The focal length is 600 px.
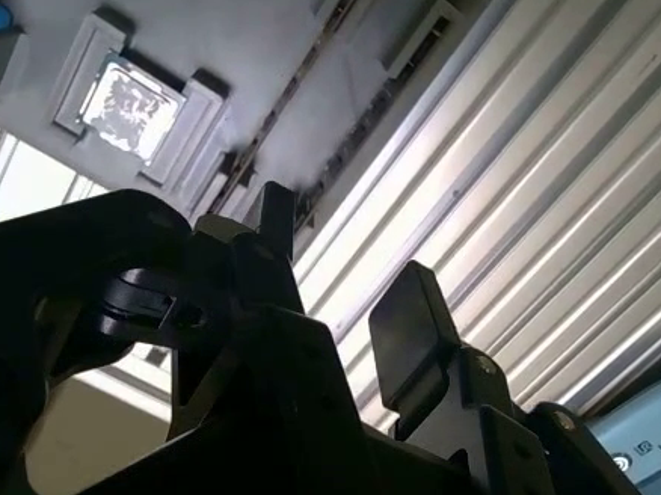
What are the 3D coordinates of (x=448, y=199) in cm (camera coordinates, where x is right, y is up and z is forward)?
(5.9, 2.4, 30.2)

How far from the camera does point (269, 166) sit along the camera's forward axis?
0.28 metres

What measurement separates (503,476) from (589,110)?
241 millimetres

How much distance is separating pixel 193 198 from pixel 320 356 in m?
0.21

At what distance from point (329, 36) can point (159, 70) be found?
0.250ft

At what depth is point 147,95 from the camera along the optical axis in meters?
0.26

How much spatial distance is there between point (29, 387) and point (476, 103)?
0.25 m

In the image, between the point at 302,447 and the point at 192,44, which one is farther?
the point at 192,44

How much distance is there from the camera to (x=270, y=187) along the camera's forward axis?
144mm

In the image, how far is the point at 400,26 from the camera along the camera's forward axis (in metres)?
0.26

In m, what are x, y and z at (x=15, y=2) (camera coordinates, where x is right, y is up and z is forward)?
(-0.132, 0.103, 0.251)

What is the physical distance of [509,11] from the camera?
263 mm

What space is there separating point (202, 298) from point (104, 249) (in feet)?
0.06

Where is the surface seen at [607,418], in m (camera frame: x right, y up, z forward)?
(0.157, -0.098, 0.336)

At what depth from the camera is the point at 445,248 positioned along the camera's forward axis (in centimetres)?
31.4

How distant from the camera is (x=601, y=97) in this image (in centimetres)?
28.0

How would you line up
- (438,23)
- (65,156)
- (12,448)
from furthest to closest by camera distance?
(65,156) → (438,23) → (12,448)

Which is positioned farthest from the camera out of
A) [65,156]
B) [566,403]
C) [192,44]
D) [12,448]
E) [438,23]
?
[566,403]

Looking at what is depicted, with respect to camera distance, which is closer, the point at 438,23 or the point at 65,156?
the point at 438,23

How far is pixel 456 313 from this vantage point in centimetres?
33.2

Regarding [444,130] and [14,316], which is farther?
[444,130]

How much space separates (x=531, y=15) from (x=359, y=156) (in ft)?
0.31

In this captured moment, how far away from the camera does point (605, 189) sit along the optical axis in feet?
0.98
